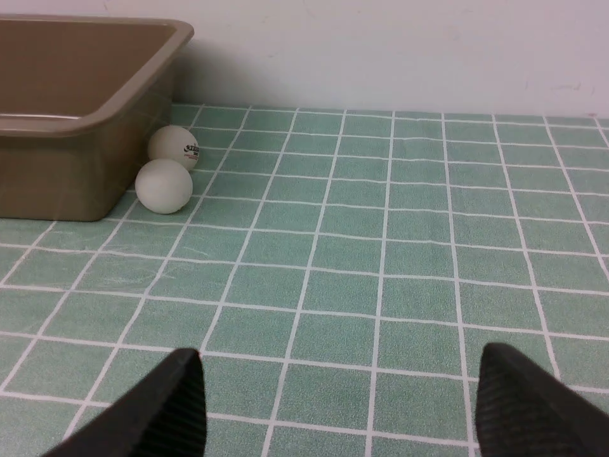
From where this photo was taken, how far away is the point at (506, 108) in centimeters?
Maybe 55.6 cm.
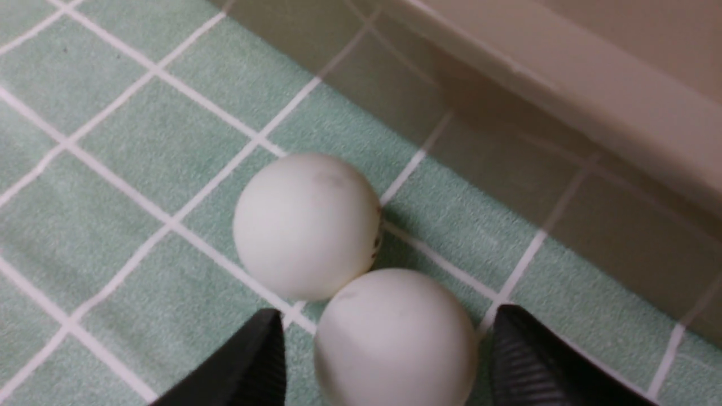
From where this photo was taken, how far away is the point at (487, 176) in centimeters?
Maybe 15.7 cm.
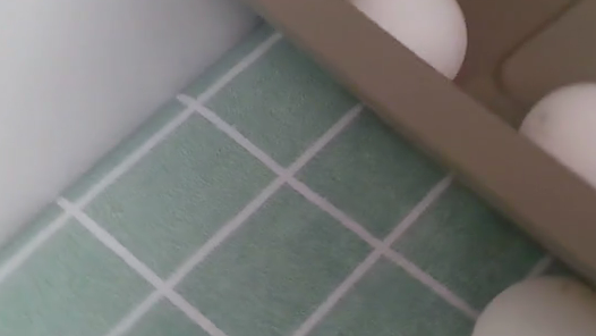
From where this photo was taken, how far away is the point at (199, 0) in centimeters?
Maybe 32.1 cm.
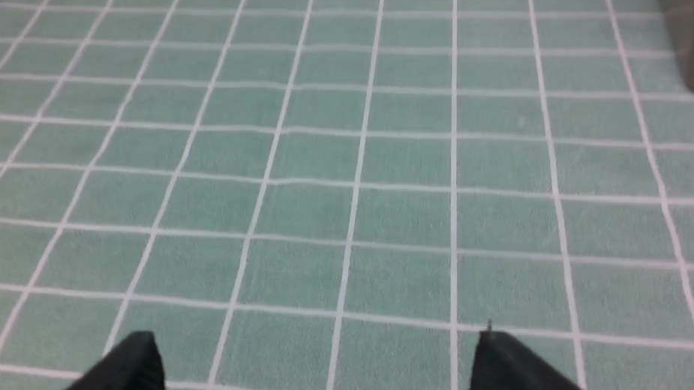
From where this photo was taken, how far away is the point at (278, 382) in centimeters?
Maybe 26.6 cm.
